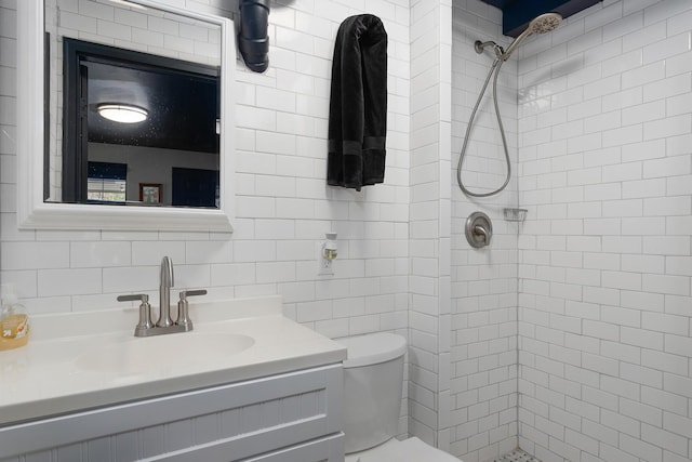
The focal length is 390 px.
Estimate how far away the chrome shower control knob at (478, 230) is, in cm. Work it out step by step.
Edges: (478, 211), (478, 249)
Real span: about 20.0 cm
Span in the image = 249 - 211 = 38 px
Depth = focal length * real span / span in the image = 390 * 20.0 / 38 = 205.3 cm
